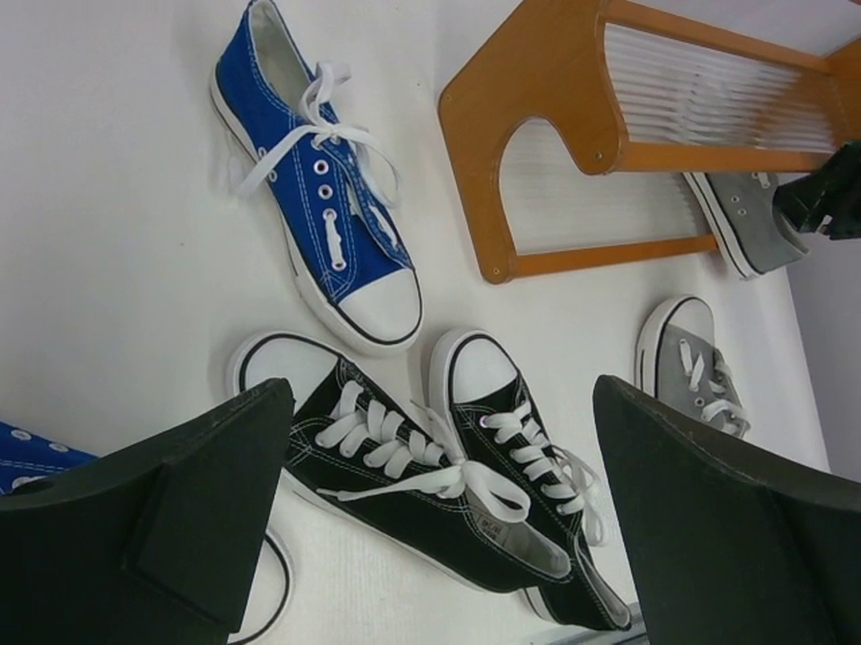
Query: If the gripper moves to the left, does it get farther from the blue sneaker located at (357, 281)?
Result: nope
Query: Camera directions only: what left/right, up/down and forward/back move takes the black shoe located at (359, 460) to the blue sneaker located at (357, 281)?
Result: left: 0.008 metres, then up: 0.115 metres, then forward: 0.042 metres
